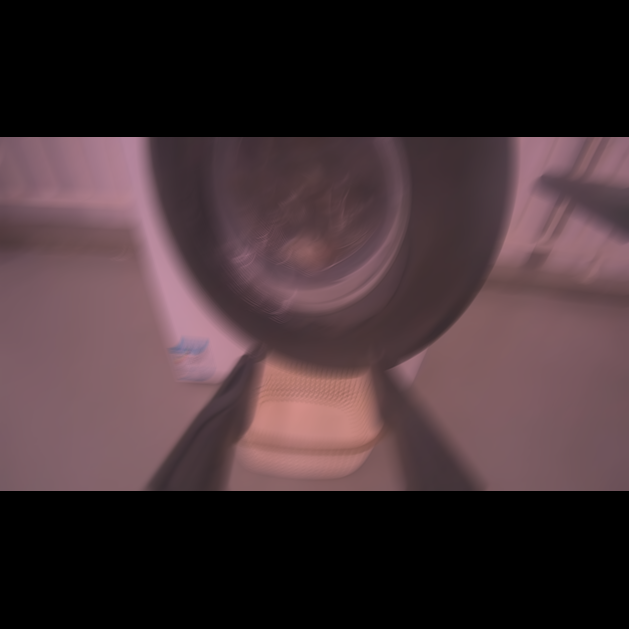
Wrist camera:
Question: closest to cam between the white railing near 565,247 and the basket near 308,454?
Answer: basket

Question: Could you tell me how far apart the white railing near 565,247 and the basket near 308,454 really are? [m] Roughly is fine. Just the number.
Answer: 1.66

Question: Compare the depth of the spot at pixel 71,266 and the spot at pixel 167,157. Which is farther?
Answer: spot at pixel 71,266

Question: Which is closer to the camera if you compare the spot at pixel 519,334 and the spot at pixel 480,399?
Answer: spot at pixel 480,399

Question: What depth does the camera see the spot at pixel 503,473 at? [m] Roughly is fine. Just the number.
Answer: 0.50

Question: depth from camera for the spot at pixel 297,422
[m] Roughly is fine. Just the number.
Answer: 0.58

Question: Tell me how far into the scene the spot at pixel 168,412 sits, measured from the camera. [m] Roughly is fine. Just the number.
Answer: 0.58

